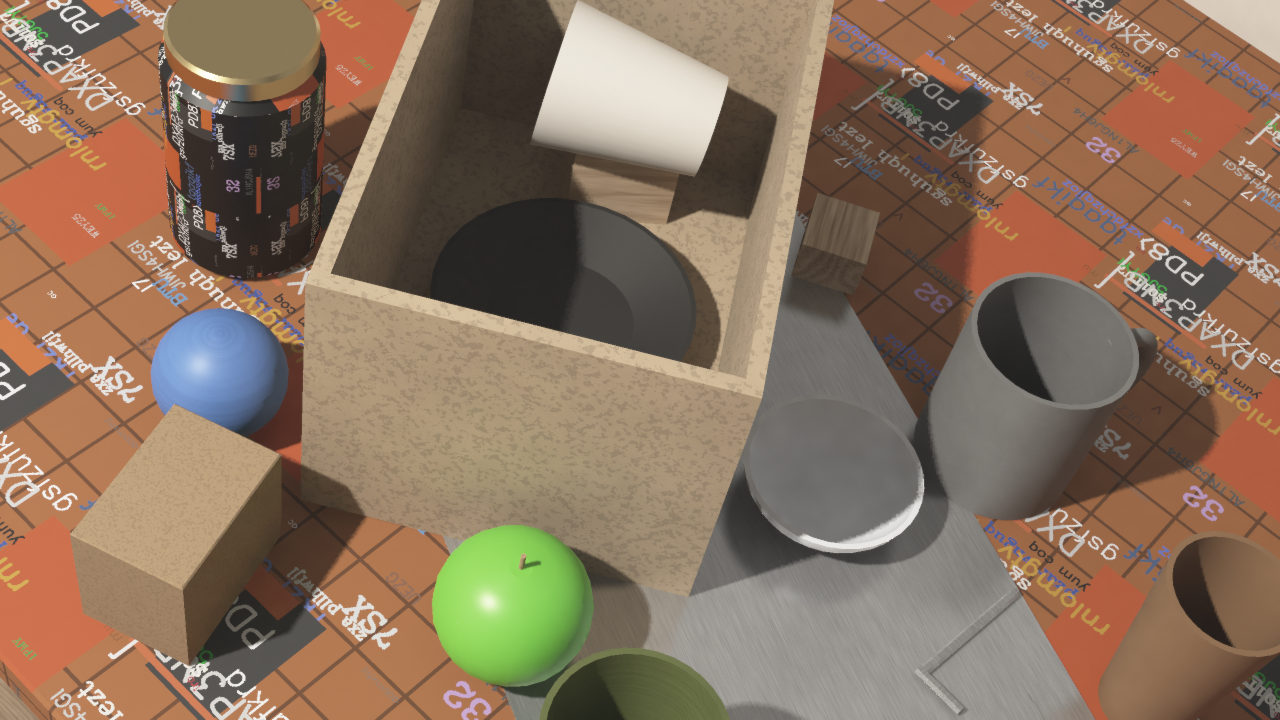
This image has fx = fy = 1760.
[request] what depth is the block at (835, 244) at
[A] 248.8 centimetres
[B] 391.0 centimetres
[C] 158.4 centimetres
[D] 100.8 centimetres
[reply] D
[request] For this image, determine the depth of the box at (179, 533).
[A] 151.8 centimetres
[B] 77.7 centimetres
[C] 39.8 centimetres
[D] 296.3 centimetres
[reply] B
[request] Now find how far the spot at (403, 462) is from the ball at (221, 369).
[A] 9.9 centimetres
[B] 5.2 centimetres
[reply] A
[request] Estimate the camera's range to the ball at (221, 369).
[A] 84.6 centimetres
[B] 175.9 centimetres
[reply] A
